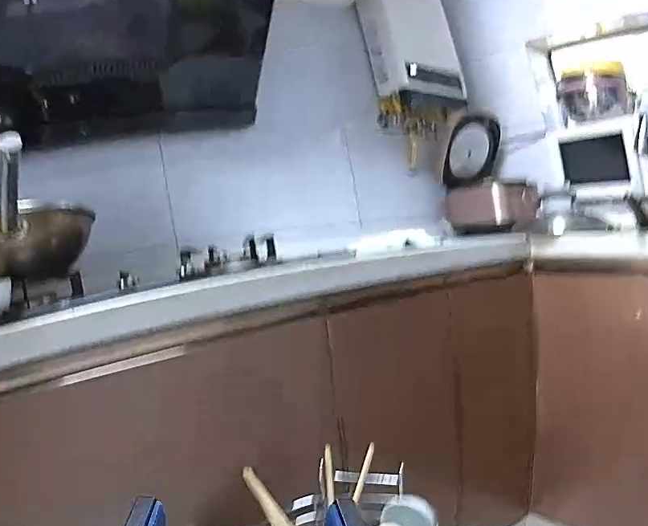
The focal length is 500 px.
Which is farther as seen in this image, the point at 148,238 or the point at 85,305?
the point at 148,238

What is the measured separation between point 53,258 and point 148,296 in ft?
0.850

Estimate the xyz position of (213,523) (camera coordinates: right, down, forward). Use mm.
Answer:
(-154, 372, 630)

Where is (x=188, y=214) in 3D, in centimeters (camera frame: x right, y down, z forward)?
(-33.8, -13.0, 122.9)

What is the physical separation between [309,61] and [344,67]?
0.423 ft

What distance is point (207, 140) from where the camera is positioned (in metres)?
1.276

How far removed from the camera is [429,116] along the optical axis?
1689 mm

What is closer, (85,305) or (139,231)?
(85,305)

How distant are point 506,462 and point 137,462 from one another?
85.8cm

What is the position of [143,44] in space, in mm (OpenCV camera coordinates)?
(-358, -492, 949)

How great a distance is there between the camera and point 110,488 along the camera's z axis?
0.549 metres

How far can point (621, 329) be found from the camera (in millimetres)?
920

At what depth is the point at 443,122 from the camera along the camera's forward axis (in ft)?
5.623

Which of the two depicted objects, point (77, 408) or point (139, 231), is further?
point (139, 231)

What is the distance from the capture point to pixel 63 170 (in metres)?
1.058

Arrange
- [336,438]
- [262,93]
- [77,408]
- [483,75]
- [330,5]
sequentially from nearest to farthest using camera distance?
[77,408] → [336,438] → [262,93] → [330,5] → [483,75]

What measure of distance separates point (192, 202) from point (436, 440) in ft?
2.676

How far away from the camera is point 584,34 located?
1383 mm

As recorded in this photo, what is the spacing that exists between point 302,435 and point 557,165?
1.315 meters

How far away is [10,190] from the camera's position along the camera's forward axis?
548 mm

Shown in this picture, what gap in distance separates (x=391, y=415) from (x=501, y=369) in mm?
341

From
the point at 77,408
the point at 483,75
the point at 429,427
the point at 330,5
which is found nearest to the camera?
the point at 77,408

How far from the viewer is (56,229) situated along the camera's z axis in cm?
70.4
